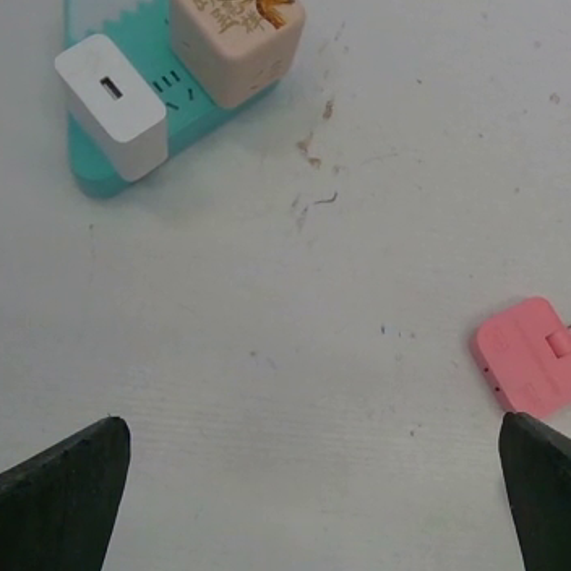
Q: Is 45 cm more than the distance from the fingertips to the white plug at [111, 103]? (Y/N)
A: Y.
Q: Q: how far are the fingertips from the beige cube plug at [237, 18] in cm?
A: ~25.8 cm.
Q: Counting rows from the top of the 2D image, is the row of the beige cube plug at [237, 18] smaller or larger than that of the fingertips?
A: Smaller.
